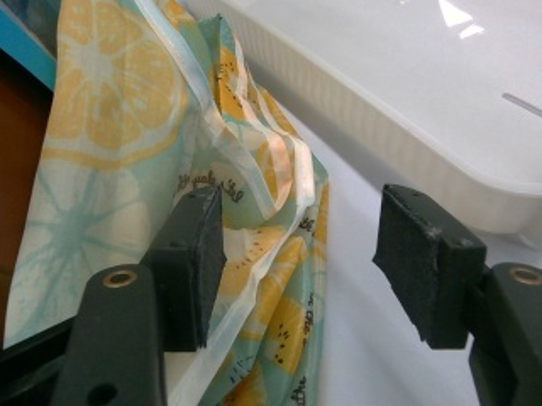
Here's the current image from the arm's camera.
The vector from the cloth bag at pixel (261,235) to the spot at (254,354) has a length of 40 mm.
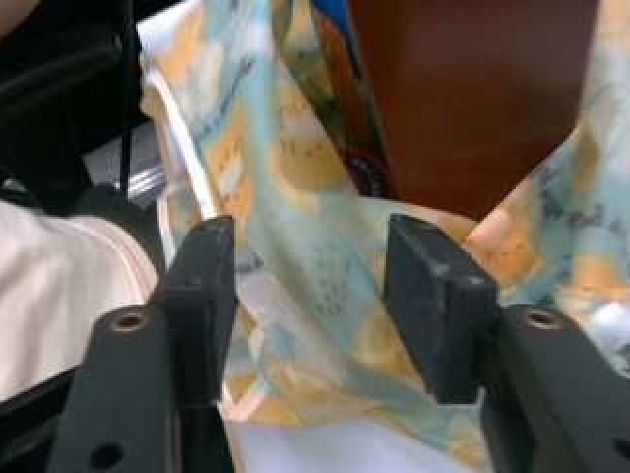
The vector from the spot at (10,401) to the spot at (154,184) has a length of 1296 mm.
